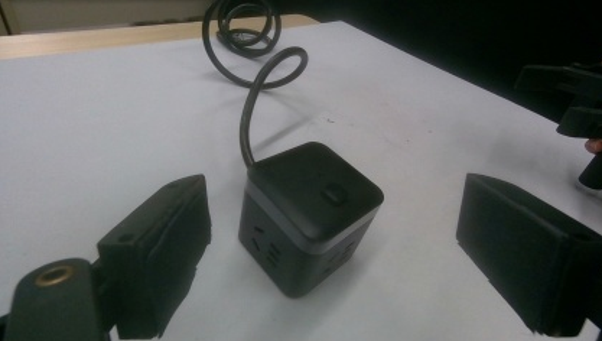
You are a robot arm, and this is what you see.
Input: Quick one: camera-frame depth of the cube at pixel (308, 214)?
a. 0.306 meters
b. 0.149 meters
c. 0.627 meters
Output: b.
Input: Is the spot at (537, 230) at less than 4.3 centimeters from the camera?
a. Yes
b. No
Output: b.
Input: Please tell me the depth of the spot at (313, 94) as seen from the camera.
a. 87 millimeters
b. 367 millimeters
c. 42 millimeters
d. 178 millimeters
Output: b.
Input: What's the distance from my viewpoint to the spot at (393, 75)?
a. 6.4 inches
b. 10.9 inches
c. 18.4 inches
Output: c.
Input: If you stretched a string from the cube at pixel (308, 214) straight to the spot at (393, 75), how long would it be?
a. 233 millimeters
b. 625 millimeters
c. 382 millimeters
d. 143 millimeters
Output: c.
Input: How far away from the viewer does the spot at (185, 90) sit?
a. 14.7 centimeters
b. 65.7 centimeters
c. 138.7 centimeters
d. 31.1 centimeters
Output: d.
